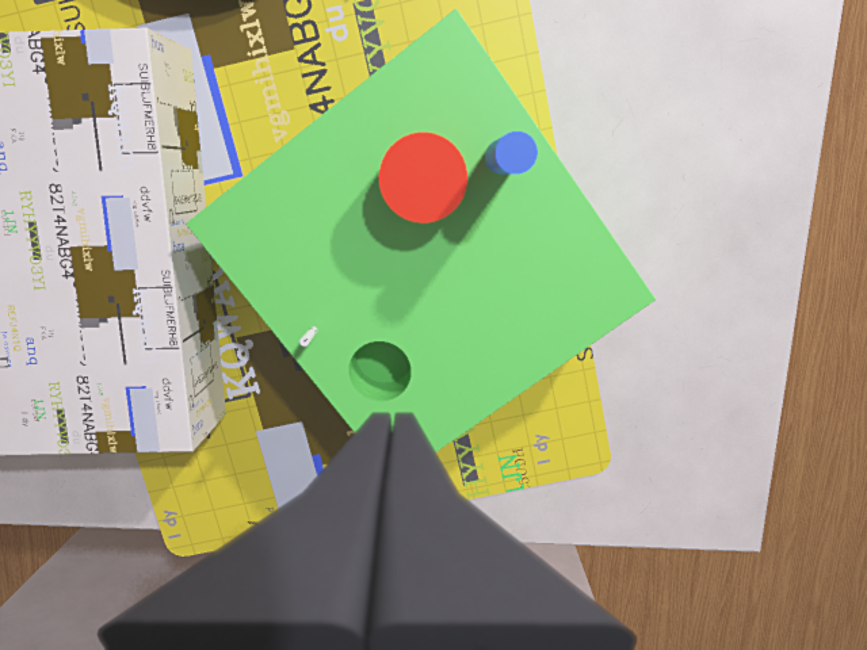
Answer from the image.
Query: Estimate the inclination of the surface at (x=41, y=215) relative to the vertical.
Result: about 90 deg
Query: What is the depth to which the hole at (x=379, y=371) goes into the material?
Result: about 0.032 m
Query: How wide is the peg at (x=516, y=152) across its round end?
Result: about 0.016 m
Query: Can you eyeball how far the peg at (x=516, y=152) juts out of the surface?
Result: about 0.063 m
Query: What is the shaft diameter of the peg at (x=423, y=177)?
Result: about 0.038 m
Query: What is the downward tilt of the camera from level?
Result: about 78 deg
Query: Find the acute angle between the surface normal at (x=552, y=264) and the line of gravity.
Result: about 0 deg
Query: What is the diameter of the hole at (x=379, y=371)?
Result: about 0.031 m
